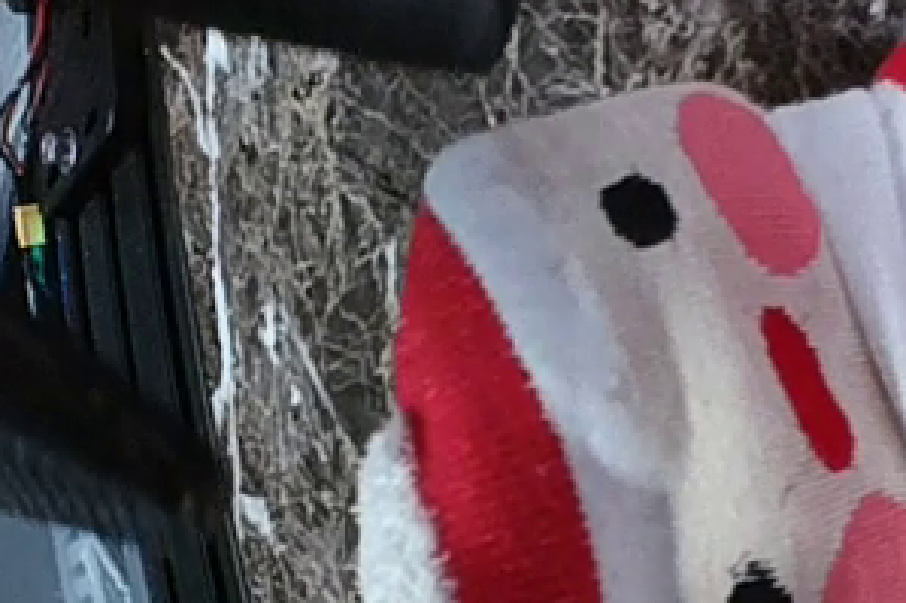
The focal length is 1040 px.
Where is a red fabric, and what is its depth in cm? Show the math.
Pixel: (498, 486)
Opposite edges: (419, 477), (558, 448)
Size in the image = √((558 - 419)² + (477 - 448)²) = 142 px
True size ≈ 1.2 cm
Depth = focal length · true size / size in the image = 1040 · 1.2 / 142 = 8.8 cm
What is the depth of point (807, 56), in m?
0.12
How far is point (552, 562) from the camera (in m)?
0.09
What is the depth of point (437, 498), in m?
0.09
